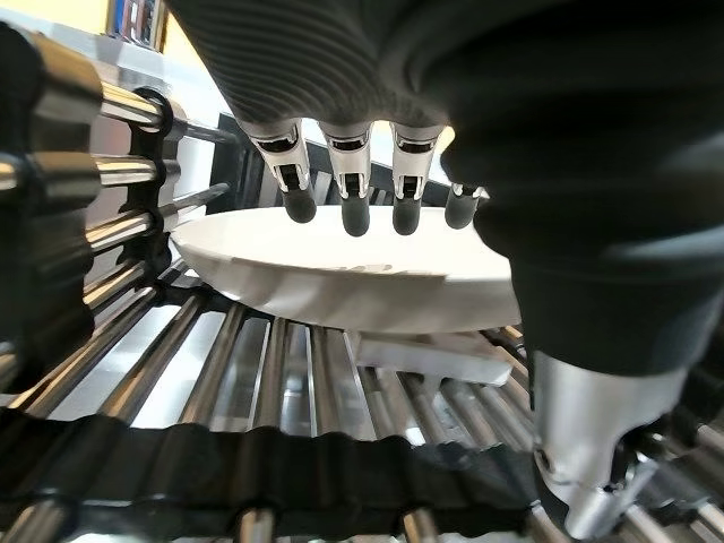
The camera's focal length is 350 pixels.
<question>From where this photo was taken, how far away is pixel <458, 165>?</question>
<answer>6.4 centimetres.</answer>
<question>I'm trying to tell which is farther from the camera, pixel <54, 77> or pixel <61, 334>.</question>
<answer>Pixel <61, 334>.</answer>
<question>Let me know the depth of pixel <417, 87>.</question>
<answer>6.1 centimetres.</answer>
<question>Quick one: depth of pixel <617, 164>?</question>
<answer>4.8 centimetres.</answer>
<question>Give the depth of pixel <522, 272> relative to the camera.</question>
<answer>6.8 centimetres.</answer>
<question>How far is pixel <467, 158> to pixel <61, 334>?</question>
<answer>13.0 centimetres.</answer>
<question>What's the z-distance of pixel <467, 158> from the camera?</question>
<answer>6.1 centimetres.</answer>
